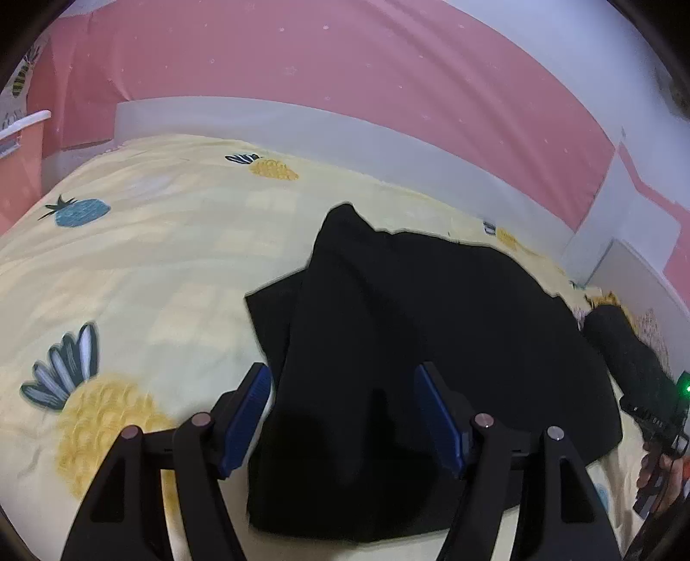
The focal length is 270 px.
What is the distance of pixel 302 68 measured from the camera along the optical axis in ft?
1.49

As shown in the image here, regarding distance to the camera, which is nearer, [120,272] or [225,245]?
[120,272]

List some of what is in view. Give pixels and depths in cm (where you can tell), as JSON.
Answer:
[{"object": "yellow pineapple-print bedsheet", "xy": [142, 259], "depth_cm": 23.3}, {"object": "large black garment", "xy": [431, 328]}]

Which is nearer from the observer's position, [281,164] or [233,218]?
[233,218]

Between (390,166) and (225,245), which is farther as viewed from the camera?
(390,166)

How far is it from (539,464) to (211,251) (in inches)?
12.96

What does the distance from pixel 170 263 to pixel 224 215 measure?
13.1 cm

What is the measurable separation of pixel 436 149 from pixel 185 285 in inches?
25.77

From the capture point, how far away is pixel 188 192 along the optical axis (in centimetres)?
36.1

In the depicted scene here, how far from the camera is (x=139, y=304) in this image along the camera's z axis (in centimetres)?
19.4

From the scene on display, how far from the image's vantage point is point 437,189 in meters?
0.66

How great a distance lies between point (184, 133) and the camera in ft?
1.69

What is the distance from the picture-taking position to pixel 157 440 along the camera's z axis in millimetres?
60

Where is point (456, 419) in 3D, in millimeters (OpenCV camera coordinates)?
(36, 40, 72)

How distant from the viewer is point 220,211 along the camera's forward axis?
0.35m

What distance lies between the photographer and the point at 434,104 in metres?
0.51

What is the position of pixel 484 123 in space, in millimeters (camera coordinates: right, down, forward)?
(383, -461, 531)

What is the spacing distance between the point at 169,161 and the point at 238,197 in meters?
0.22
